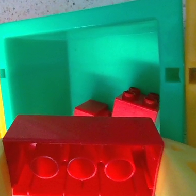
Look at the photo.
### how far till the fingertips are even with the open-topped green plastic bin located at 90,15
Estimated 4.0 cm.

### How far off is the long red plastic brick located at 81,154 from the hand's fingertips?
1.4 cm, roughly.

